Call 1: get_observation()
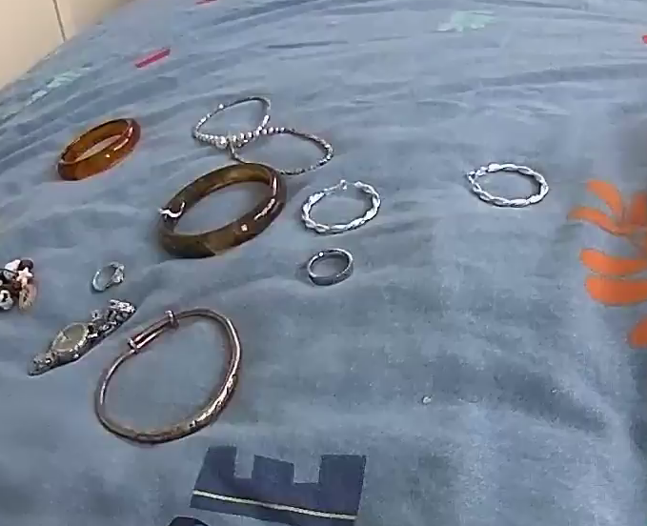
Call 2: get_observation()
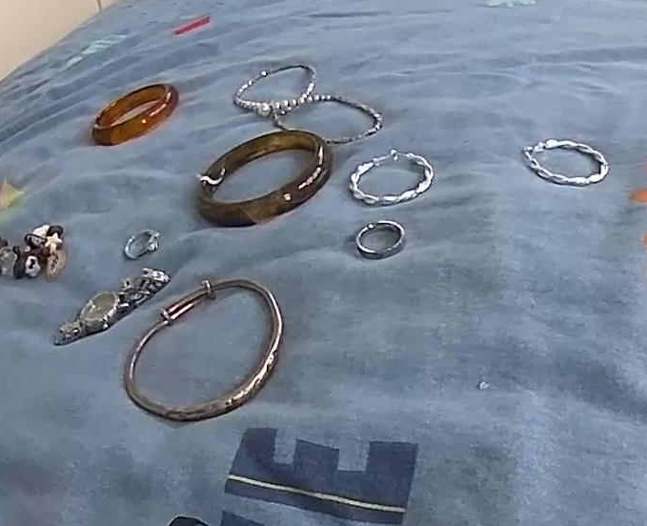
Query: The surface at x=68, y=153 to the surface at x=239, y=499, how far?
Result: about 13.7in
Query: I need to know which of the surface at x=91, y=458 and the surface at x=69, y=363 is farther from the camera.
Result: the surface at x=69, y=363
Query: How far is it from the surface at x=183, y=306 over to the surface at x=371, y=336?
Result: about 3.6in
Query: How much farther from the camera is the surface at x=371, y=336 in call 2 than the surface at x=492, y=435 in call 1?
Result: 1.1in
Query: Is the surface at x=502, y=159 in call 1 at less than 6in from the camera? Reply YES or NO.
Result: NO
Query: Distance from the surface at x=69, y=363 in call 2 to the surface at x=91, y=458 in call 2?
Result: about 2.4in
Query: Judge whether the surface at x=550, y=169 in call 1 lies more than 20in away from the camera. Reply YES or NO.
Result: NO
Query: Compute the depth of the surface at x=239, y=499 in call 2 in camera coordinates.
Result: about 6.9in
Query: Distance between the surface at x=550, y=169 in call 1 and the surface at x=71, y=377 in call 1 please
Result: about 10.3in
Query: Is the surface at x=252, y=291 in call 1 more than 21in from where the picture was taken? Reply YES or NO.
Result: NO
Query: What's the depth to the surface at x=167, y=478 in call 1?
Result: about 7.8in
